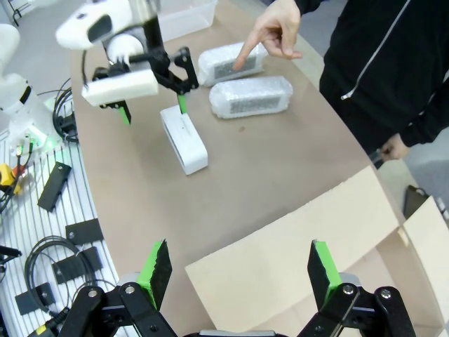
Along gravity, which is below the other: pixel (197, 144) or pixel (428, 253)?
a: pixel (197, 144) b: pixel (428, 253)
a
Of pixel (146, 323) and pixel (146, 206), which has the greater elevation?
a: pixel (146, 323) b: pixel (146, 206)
a
